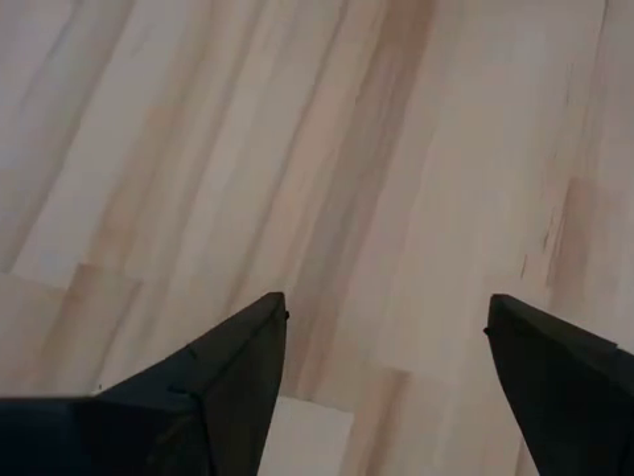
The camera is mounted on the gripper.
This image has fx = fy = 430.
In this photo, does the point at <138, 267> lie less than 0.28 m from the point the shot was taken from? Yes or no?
Yes
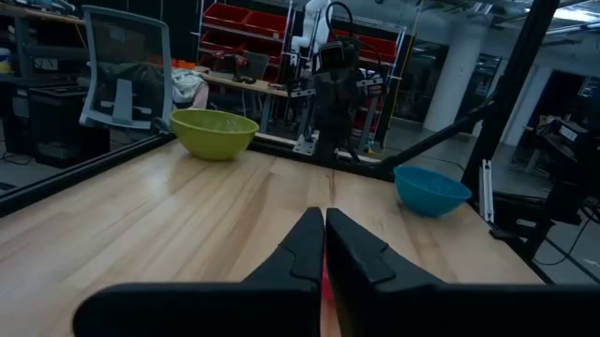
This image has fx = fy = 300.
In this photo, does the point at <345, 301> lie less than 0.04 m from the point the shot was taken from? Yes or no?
No
